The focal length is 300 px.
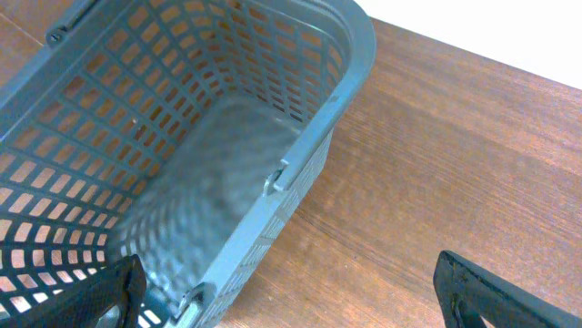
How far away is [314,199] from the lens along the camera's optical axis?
49.0 cm

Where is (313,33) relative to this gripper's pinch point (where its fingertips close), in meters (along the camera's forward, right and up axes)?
(0.197, 0.022, 0.164)

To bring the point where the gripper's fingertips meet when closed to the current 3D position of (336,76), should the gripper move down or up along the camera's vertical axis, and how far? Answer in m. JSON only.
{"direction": "up", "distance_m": 0.125}

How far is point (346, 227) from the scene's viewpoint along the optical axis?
46.8 centimetres

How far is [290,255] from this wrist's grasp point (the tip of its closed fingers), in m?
0.388

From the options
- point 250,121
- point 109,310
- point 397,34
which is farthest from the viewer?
point 397,34

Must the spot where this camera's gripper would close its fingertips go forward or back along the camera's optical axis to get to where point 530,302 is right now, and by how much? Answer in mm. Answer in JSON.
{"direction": "back", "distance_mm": 31}

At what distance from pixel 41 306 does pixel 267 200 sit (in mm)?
146

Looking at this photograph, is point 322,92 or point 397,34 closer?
point 322,92

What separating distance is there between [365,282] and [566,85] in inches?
18.55

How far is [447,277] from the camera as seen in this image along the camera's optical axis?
3.39 inches

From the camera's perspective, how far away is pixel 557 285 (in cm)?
40.2

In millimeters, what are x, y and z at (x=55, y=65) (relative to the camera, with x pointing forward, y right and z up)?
(302, -245, 103)

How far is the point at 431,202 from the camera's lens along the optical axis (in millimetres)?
462

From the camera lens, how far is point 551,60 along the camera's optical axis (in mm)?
472

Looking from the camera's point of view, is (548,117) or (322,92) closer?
(322,92)

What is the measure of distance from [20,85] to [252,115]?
0.305 m

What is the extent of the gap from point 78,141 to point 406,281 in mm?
479

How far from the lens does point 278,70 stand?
0.391m

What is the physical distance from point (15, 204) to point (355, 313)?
1.481 ft

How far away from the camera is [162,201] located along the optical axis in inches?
19.14

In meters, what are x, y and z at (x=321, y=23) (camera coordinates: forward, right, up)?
(0.276, 0.028, 0.133)

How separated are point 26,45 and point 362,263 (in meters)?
0.707

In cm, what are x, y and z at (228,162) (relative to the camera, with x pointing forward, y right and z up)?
(49.7, -10.6, 0.4)

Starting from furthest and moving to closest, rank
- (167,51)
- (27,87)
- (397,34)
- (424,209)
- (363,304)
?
(397,34) → (424,209) → (363,304) → (167,51) → (27,87)

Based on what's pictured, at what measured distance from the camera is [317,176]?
1.626 ft

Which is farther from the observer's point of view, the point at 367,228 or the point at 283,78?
the point at 367,228
